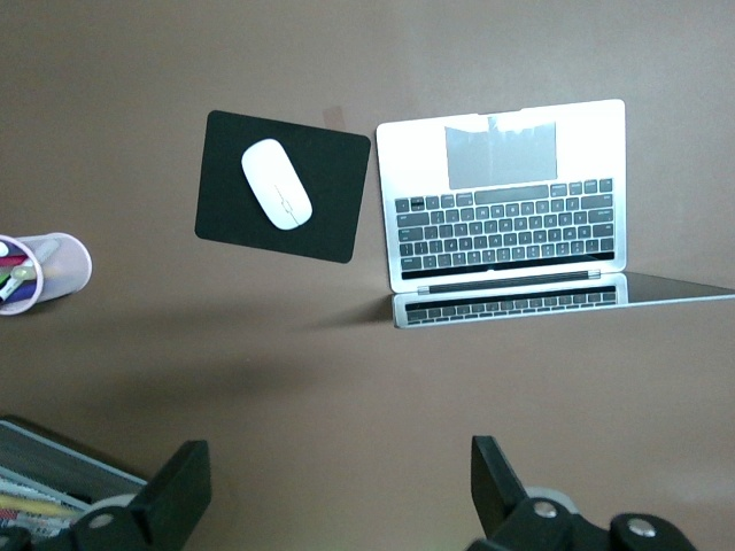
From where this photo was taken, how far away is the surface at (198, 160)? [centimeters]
55.7
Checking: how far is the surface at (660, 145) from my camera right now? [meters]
0.543
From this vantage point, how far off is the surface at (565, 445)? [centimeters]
61.0
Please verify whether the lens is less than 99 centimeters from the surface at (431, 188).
yes
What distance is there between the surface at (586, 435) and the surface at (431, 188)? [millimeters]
399
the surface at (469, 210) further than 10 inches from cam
yes
